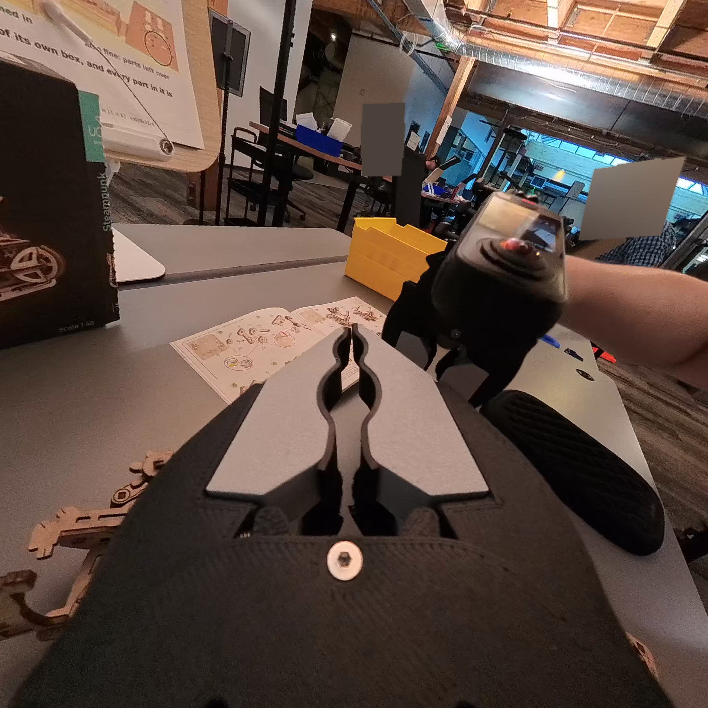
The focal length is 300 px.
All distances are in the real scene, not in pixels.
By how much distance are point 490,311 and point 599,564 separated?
0.270m

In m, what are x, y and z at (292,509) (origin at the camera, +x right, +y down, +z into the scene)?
(-0.014, 0.036, 0.070)

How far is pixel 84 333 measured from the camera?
0.249 meters

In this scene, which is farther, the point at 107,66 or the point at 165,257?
the point at 165,257

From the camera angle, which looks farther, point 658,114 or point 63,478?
point 658,114

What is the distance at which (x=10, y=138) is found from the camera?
16.2 centimetres

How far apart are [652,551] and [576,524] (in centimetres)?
6.2

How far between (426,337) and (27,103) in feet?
0.856

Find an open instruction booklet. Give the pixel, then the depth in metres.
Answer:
[268, 341], 0.306 metres

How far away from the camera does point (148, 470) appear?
4.98 inches

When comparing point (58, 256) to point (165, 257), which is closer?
point (58, 256)

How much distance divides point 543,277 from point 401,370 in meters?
0.057

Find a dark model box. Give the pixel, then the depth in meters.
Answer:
(49, 214), 0.191 meters

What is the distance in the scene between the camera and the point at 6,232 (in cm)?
18.0

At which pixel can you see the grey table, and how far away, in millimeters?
[76,402], 200 millimeters

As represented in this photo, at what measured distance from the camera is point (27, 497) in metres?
0.152

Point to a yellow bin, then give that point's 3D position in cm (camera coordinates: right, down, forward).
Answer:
(387, 253), at (5.7, -17.3, 50.9)

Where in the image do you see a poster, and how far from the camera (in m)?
(115, 69), 0.239 m

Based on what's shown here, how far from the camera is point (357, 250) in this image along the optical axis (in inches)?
21.00

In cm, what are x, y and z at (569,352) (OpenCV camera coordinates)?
(54.3, -0.4, 74.9)

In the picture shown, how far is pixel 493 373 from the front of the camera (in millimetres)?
192

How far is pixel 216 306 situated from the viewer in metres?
0.345
